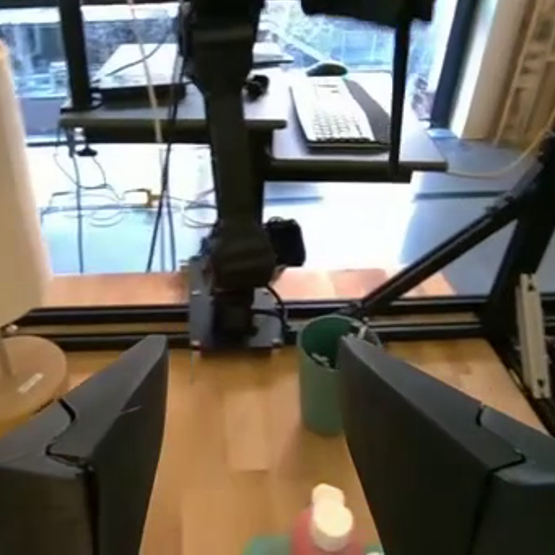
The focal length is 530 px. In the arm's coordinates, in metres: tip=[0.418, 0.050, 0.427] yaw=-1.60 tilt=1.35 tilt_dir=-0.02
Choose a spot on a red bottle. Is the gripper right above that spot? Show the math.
Red bottle: at (321, 531)
Where the gripper would land: below the picture
Error right in the picture ≈ 0.066 m
Error up in the picture ≈ 0.118 m
Picture right, in the arm's axes = (cos(yaw), sin(yaw)) = (cos(-1.60), sin(-1.60)) = (-0.029, -1.000)
Picture up, in the arm's axes = (-sin(yaw), cos(yaw)) = (1.000, -0.029)
Move = error right × picture right + error up × picture up = 0.066 × (-0.029, -1.000) + 0.118 × (1.000, -0.029) = (0.116, -0.069) m
Goal = tip + move = (0.418, 0.050) + (0.116, -0.069) = (0.534, -0.019) m
Length of the move = √(0.116² + (-0.069)²) = 0.135 m
Lined up (within 0.02 m)? 0.135 ≥ 0.02, so no
